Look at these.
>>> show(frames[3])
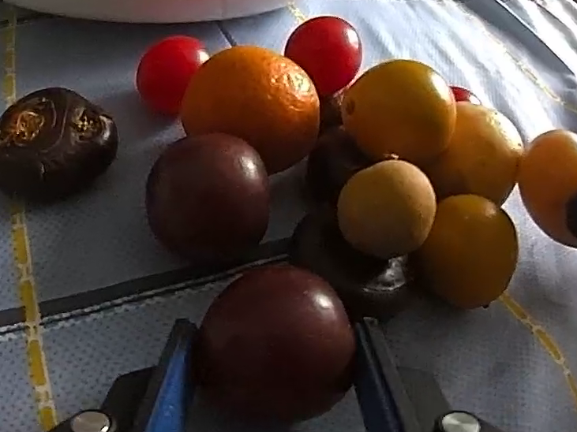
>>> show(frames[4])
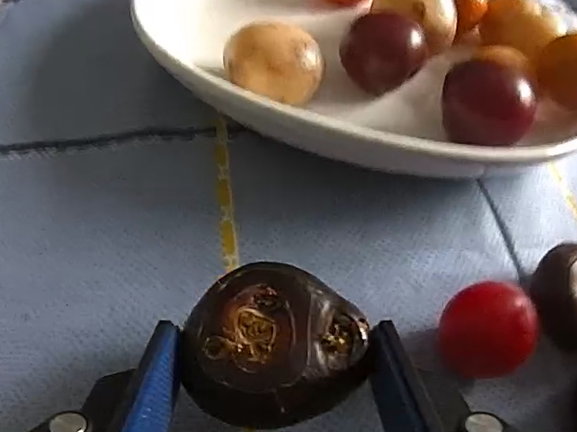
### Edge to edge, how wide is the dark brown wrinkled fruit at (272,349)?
1.7 in.

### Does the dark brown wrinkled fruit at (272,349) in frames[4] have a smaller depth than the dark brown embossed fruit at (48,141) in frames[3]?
Yep.

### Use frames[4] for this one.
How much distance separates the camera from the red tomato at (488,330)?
5.0 in.

